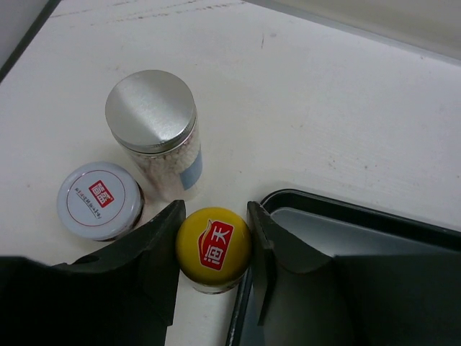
[request] Is the dark tray located at (340, 228) nearer to the camera than the yellow-capped bottle, or the other way round?
A) the yellow-capped bottle B) the dark tray
[reply] A)
[request] Any idea how far the yellow-capped bottle located at (213, 241) is from the dark tray located at (340, 228)?
A) 24.1 centimeters B) 14.2 centimeters
[reply] A)
[request] Determine whether the short white-lidded jar located at (99, 203) is wider than 4 centimeters.
A) No B) Yes
[reply] B)
